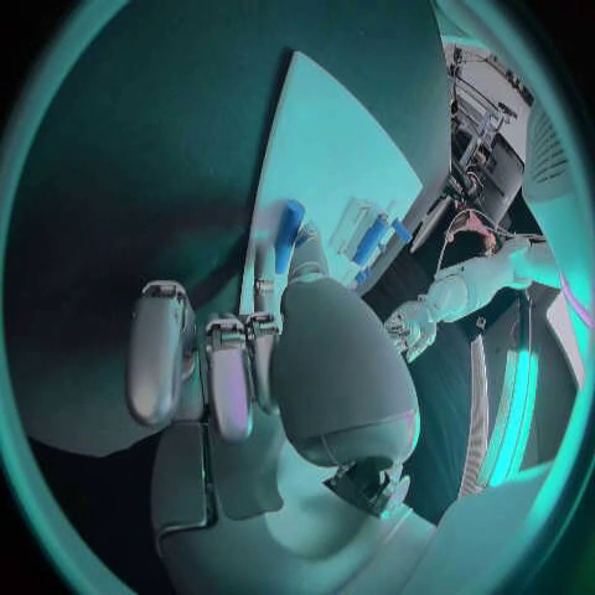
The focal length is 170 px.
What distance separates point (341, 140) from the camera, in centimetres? 9.9 centimetres
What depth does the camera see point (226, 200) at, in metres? 0.085 metres
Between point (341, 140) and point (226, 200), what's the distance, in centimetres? 8.9 centimetres
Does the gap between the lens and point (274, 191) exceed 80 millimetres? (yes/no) yes
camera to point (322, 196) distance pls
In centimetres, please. 13.0 centimetres
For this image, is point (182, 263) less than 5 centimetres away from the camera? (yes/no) no
